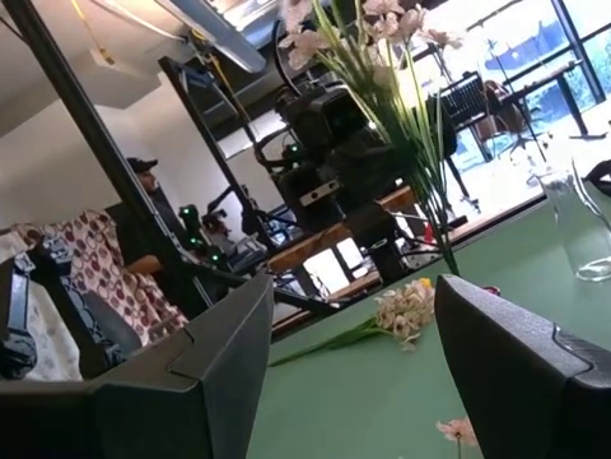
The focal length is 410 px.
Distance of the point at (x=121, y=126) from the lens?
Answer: The depth is 176.4 inches.
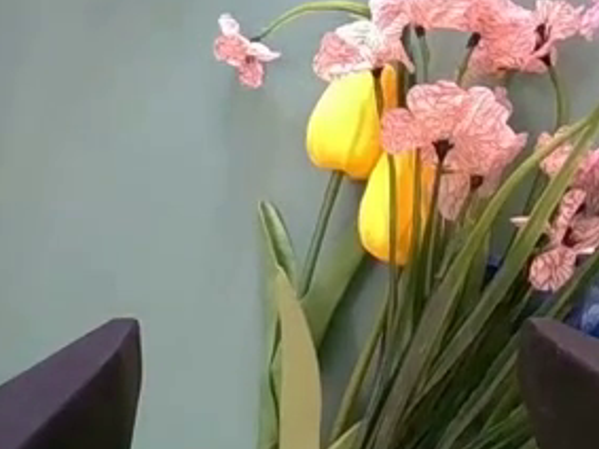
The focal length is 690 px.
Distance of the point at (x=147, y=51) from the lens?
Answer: The depth is 14.3 inches.
